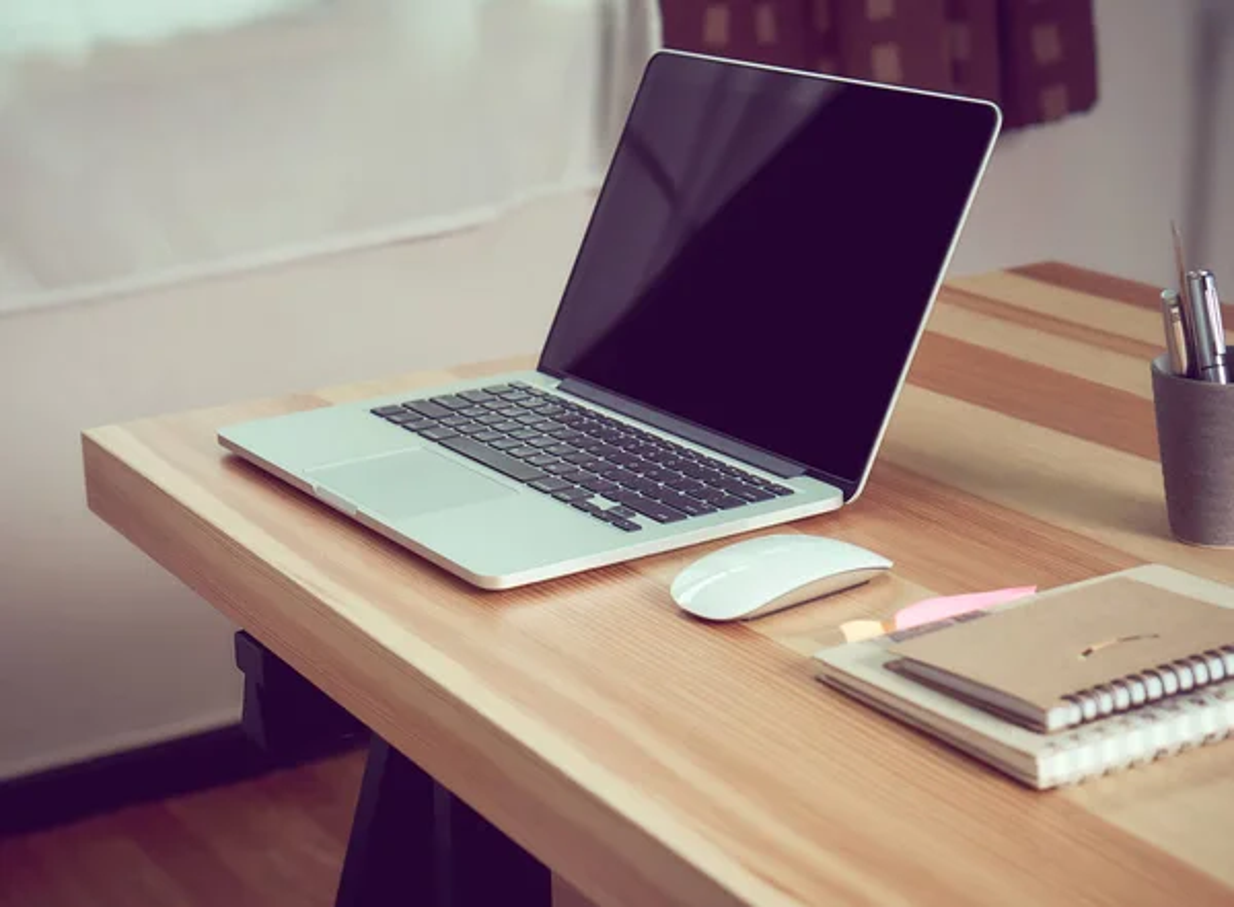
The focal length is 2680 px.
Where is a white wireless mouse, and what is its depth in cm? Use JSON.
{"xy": [772, 576], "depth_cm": 127.9}
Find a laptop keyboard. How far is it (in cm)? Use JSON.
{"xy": [583, 455], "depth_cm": 145.3}
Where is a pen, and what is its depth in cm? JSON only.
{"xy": [1208, 328], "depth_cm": 134.4}
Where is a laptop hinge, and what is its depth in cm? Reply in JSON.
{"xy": [683, 428], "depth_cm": 149.5}
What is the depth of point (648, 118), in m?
1.60
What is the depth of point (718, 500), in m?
1.39
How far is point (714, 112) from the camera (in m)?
1.56
